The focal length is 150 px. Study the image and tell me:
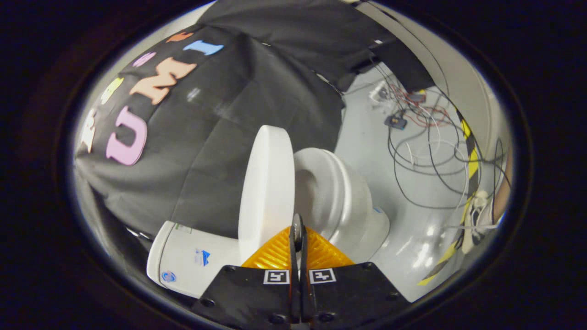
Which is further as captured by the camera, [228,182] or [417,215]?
[228,182]

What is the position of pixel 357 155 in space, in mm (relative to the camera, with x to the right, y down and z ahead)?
(283, -82, 655)

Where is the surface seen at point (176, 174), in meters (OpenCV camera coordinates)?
(-0.556, 0.018, 0.529)

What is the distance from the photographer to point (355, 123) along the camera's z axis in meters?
0.78

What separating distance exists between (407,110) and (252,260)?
0.73m

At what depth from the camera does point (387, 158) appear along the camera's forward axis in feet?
1.64

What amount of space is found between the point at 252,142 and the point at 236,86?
38.7 cm

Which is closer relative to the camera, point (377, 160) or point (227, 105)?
point (377, 160)

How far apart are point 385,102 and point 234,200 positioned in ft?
3.17

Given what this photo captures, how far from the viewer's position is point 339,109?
986 millimetres

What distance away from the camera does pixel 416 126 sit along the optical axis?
41.1cm

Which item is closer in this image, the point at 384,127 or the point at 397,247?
the point at 397,247

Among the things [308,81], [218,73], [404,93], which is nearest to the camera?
[404,93]

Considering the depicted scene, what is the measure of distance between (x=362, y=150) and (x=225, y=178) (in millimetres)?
662

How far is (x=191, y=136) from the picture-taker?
55.8 centimetres

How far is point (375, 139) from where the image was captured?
23.45 inches

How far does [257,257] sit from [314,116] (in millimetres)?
974

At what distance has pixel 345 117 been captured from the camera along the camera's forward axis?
2.919ft

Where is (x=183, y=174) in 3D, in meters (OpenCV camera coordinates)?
(-0.524, 0.018, 0.548)

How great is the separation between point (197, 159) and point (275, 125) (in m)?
0.46

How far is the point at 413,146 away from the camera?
408 millimetres

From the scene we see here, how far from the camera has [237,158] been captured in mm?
693

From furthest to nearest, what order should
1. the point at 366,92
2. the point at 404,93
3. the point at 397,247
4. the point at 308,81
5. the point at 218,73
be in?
1. the point at 308,81
2. the point at 366,92
3. the point at 218,73
4. the point at 404,93
5. the point at 397,247
